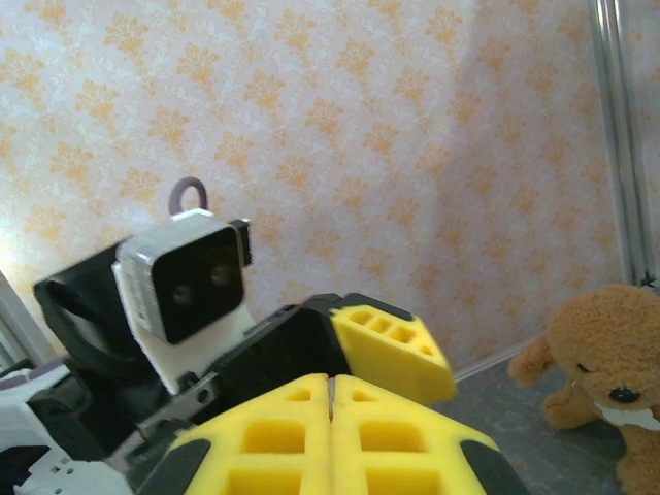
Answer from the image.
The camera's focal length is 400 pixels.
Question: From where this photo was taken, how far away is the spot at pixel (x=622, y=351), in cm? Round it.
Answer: approx. 37 centimeters

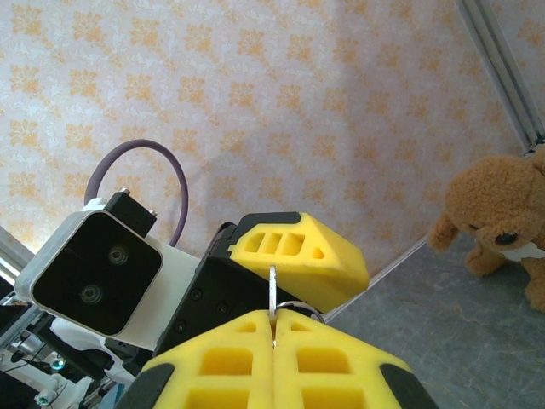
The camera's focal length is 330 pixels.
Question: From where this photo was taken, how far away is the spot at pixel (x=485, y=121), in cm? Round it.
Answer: approx. 75 centimeters

